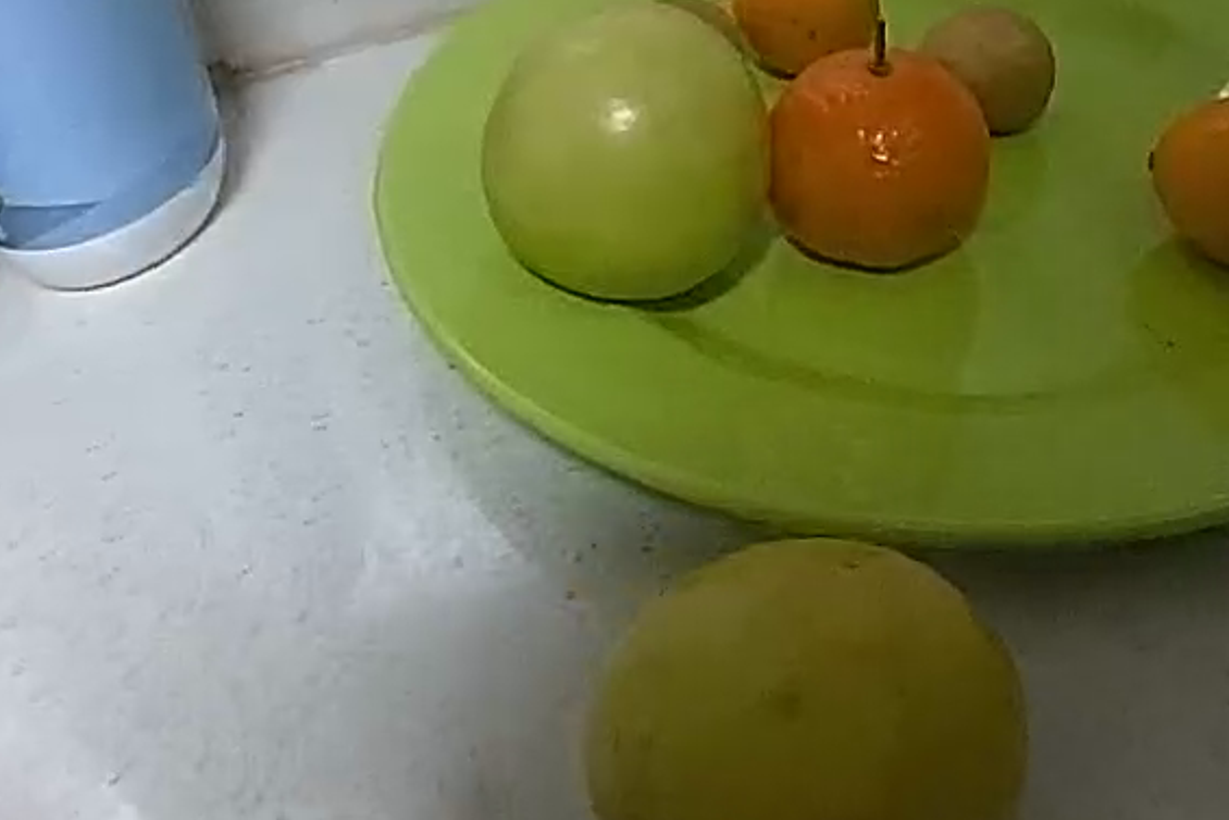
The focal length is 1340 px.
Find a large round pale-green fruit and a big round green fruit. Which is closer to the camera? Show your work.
Large round pale-green fruit: pixel (801, 723), depth ~ 13.1 cm
Big round green fruit: pixel (631, 133), depth ~ 20.3 cm
Compare the depths: 13.1 < 20.3
Closer: large round pale-green fruit
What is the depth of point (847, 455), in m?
0.195
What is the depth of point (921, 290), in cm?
23.4
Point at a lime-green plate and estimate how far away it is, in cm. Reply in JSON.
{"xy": [1066, 379], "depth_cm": 21.8}
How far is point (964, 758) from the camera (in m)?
0.136
